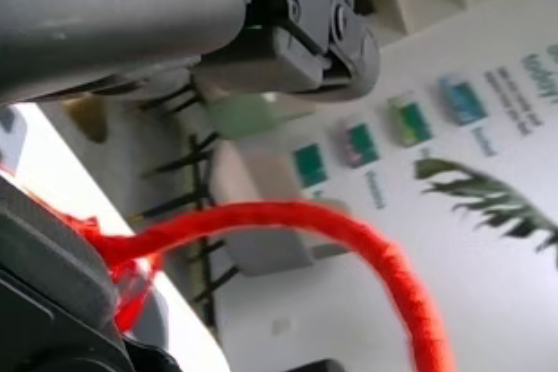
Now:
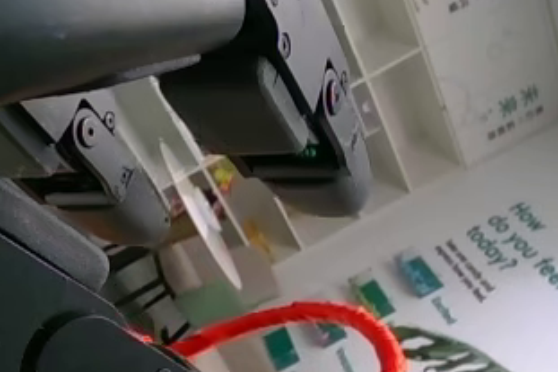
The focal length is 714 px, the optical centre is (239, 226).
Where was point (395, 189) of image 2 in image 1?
[451, 5]
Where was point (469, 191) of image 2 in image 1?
[532, 14]
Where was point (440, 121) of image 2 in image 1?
out of view
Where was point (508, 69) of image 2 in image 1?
out of view
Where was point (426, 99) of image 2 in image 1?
out of view
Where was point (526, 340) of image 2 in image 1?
out of view
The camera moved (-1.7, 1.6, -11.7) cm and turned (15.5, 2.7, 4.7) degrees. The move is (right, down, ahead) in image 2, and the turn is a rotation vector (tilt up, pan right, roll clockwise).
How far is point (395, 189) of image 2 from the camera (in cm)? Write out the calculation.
Match in image 1: (451, 5)
Lens distortion: small
Without the rotation = (451, 5) rotated by (-15.5, -2.7, -4.7) degrees = (396, 192)
Parallax in y = 192 - 189 = 3 px, too small to triangulate
Depth ~ 429.1 cm
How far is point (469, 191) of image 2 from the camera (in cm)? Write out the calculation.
Match in image 1: (532, 14)
Lens distortion: small
Without the rotation = (532, 14) rotated by (-15.5, -2.7, -4.7) degrees = (472, 194)
Parallax in x = 472 - 469 = 3 px, too small to triangulate
Depth ~ 398.8 cm
